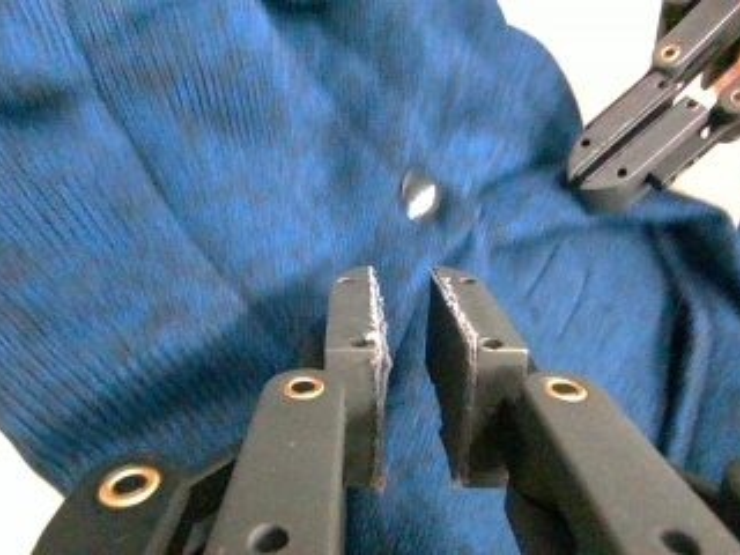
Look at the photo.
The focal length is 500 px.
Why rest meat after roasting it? Resting lets the juices settle so less is lost when the meat is cut.
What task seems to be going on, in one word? Unbuttoning
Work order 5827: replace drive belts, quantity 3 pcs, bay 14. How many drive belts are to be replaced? The work order calls for 3 drive belts.
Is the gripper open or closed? The gripper is partly open, with a gap between its jaws.
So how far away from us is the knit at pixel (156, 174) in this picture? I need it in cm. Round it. 10 cm
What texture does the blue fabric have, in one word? Ribbed
